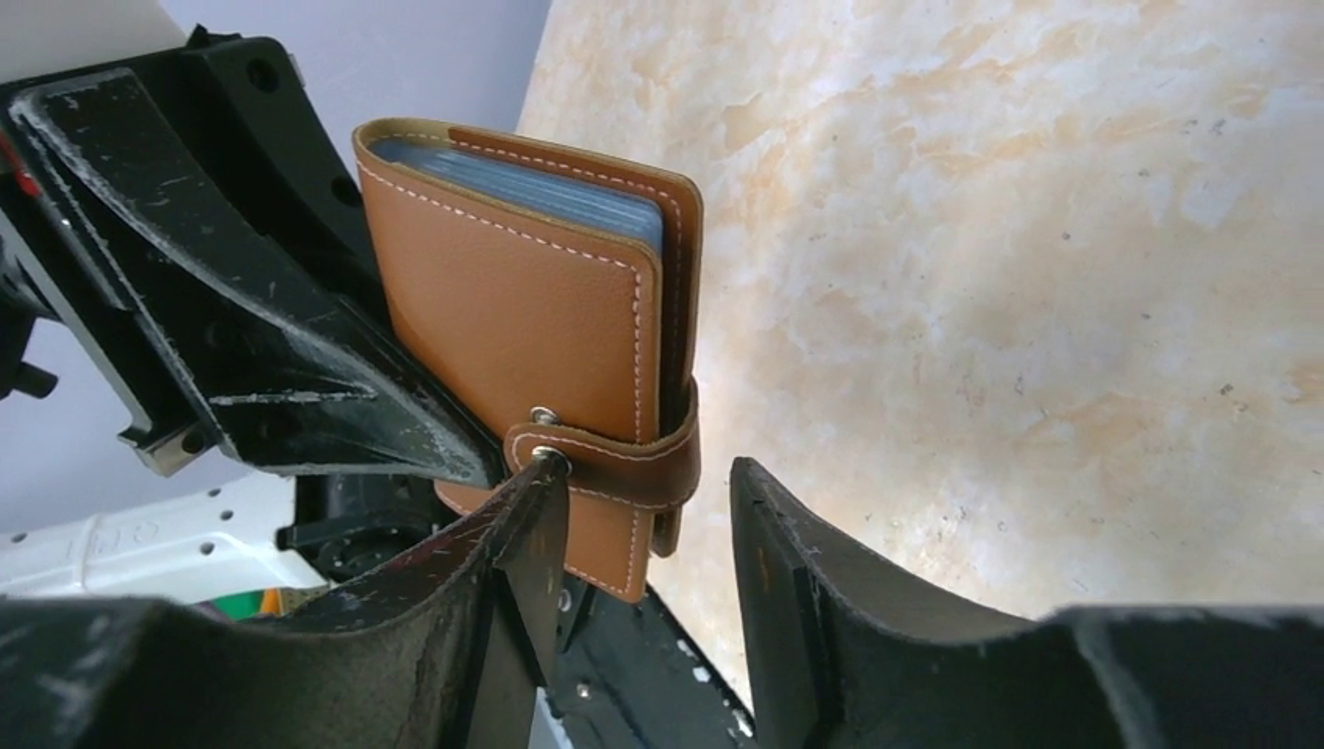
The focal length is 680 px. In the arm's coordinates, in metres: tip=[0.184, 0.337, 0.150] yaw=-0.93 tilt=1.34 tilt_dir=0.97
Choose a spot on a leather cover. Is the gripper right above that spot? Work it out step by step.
Leather cover: pixel (539, 305)
Where the gripper would land: (644, 472)
Error right in the image ≈ 0.015 m (measured parallel to the ground, though from here the point appears left of the landing spot)
Error up in the image ≈ 0.025 m
Image right, in the arm's axes = (cos(yaw), sin(yaw)) = (cos(-0.93), sin(-0.93)) = (0.598, -0.802)
Image up, in the arm's axes = (-sin(yaw), cos(yaw)) = (0.802, 0.598)
Move = error right × image right + error up × image up = 0.015 × (0.598, -0.802) + 0.025 × (0.802, 0.598) = (0.029, 0.003) m
New position = tip + move = (0.184, 0.337) + (0.029, 0.003) = (0.213, 0.340) m
Length of the move = √(0.029² + 0.003²) = 0.029 m
Lined up (within 0.02 m)? 0.029 ≥ 0.02, so no
